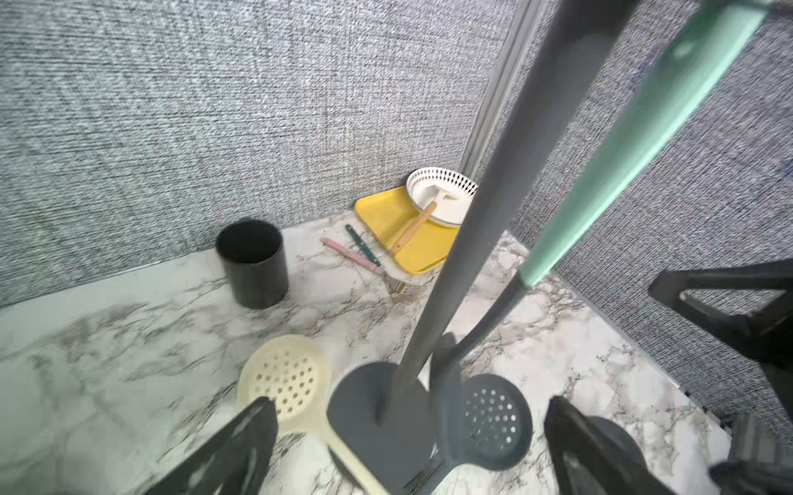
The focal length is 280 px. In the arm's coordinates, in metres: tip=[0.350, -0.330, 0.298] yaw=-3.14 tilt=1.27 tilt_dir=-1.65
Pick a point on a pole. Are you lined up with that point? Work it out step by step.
Pole: at (472, 241)
Going straight down, the gripper lands: below the image
Error right in the image ≈ 0.025 m
Error up in the image ≈ 0.059 m
Image right, in the arm's axes = (cos(yaw), sin(yaw)) = (cos(-3.14), sin(-3.14)) = (-1.000, -0.002)
Image up, in the arm's axes = (-sin(yaw), cos(yaw)) = (0.002, -1.000)
Move = error right × image right + error up × image up = 0.025 × (-1.000, -0.002) + 0.059 × (0.002, -1.000) = (-0.025, -0.059) m
New position = tip + move = (0.350, -0.330) + (-0.025, -0.059) = (0.325, -0.389) m
Distance to move = √((-0.025)² + (-0.059)²) = 0.064 m
Lined up (within 0.02 m)? 0.064 ≥ 0.02, so no
